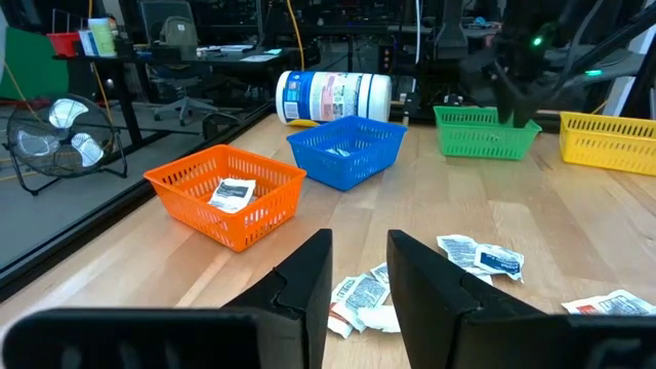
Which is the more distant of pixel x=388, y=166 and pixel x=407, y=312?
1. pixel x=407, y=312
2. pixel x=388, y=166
2
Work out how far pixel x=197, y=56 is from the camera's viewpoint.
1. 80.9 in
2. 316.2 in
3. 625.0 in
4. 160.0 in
1
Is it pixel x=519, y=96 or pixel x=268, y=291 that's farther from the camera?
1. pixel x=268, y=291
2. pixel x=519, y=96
2
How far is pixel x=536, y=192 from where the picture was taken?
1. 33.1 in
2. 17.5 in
2
